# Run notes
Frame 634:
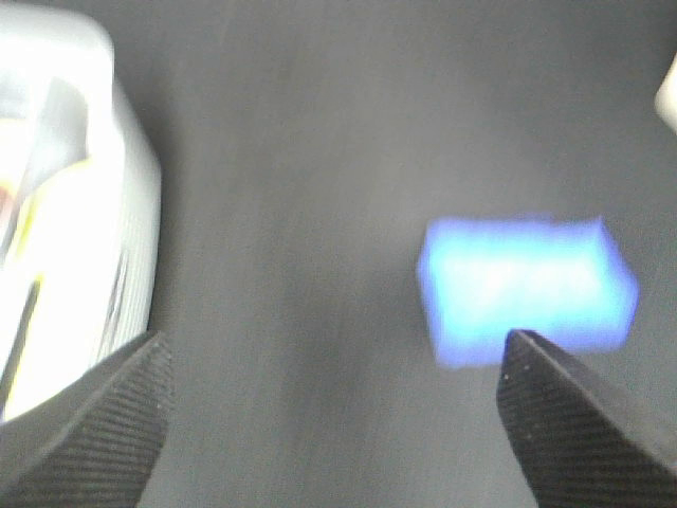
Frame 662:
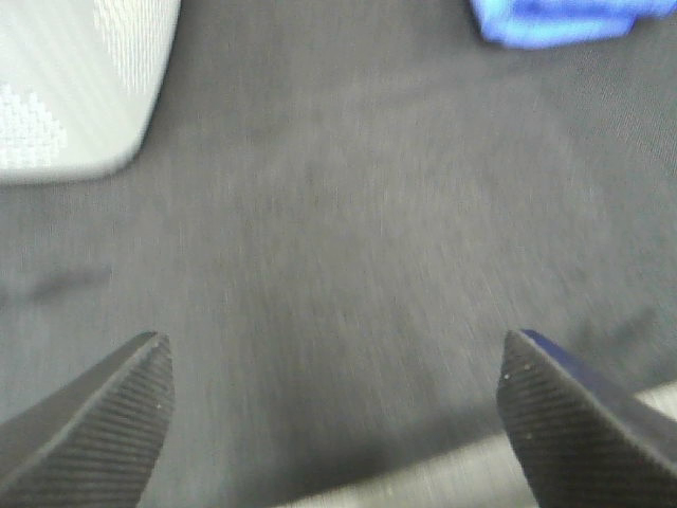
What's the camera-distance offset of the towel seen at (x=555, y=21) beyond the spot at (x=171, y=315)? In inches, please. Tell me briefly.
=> by 4.3 inches
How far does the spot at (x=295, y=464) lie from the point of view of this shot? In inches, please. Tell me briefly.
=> Around 12.8 inches.
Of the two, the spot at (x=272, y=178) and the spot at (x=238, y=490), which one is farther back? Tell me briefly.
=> Looks like the spot at (x=272, y=178).
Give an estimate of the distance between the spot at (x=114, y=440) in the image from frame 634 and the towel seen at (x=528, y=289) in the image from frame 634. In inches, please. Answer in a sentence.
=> That's roughly 18.8 inches.
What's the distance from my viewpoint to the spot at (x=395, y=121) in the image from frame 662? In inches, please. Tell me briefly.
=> 17.3 inches.
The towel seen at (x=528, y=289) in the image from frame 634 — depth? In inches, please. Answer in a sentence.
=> The depth is 20.2 inches.
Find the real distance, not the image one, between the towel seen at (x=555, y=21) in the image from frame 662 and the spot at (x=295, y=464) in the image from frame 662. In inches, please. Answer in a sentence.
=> They're about 16.7 inches apart.
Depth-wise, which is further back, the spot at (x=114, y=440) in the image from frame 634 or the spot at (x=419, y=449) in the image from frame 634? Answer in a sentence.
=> The spot at (x=419, y=449) in the image from frame 634 sits farther back.
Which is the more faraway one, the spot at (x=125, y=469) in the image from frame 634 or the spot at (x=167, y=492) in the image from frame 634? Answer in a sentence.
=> That's the spot at (x=167, y=492) in the image from frame 634.
